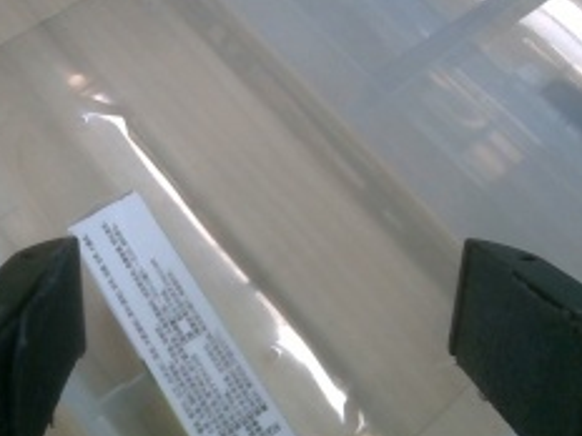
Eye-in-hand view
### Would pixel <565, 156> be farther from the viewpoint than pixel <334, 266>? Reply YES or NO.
YES

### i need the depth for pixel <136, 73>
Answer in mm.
The camera is 306 mm from pixel <136, 73>.

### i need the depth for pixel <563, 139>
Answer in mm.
335 mm.

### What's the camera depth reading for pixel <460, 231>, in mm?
Roughly 306 mm.

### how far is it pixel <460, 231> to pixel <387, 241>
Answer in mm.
That's roughly 41 mm.

